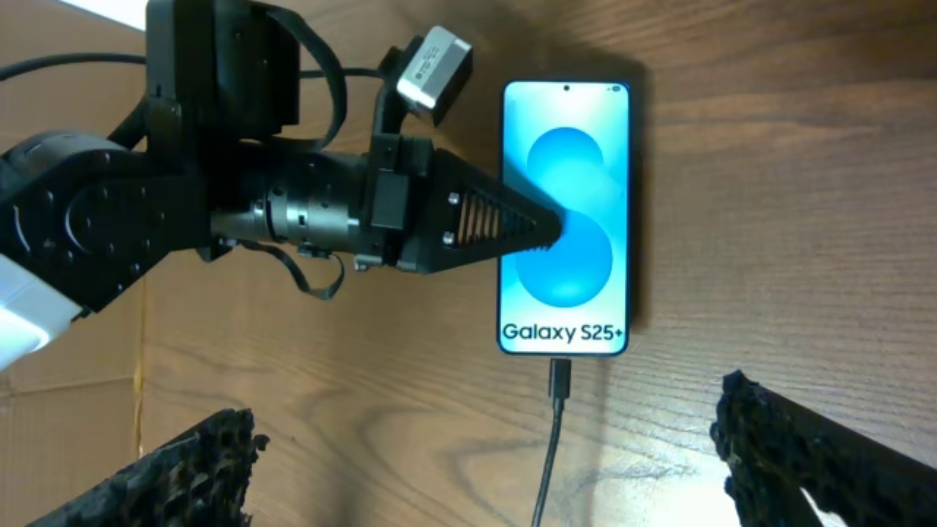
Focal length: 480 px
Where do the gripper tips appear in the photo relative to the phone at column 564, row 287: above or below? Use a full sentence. In the photo, the gripper tips are below the phone at column 564, row 287.
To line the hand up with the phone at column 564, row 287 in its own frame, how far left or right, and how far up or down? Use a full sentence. The in-plane displacement from the gripper axis to the phone at column 564, row 287 amounts to 56 mm to the right and 55 mm down.
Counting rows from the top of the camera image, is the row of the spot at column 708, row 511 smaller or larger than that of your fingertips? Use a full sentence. The row number is larger for the spot at column 708, row 511.
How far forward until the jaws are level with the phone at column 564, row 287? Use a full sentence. To be level with the phone at column 564, row 287, the gripper must still advance 169 mm.
